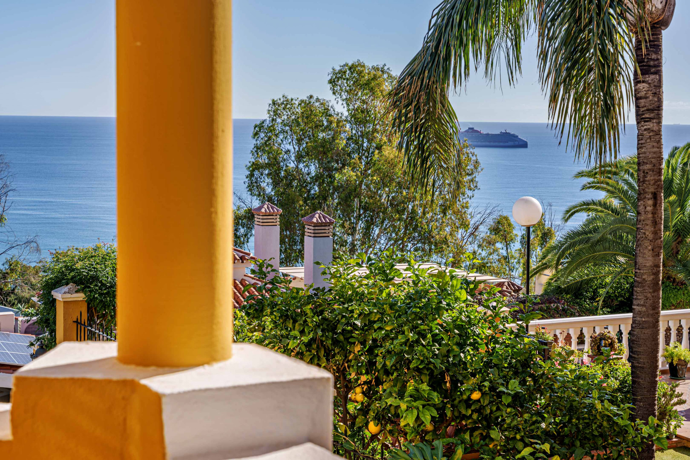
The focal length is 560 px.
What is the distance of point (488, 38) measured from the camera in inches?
227

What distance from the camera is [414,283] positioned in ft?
12.2

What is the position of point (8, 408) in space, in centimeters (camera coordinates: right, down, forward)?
(-62, 33, 103)

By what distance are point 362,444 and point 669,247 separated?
11.4 m

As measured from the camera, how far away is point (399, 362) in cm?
327

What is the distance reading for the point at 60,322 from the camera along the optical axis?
8.57 m

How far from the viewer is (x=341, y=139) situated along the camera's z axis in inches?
917

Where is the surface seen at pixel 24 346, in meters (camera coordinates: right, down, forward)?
(-6.98, 2.54, 12.26)

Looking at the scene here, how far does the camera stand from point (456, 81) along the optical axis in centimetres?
580

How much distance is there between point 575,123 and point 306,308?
2794 mm

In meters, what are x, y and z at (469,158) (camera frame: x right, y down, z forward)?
(5.10, -2.93, 23.09)

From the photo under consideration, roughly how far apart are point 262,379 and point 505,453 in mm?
2851

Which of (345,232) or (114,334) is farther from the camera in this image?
(345,232)

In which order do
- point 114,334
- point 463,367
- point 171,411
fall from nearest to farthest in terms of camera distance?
point 171,411 < point 463,367 < point 114,334

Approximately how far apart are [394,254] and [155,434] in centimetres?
328

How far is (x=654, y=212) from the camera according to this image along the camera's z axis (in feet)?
17.1

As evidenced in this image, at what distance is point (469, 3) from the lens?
5.50 meters

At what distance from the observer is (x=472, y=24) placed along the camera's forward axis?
5543 mm

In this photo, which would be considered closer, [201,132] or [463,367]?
[201,132]

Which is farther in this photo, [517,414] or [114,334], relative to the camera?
[114,334]

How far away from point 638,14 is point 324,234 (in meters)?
6.28

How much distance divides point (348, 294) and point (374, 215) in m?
19.4

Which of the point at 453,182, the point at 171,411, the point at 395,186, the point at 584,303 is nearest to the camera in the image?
the point at 171,411
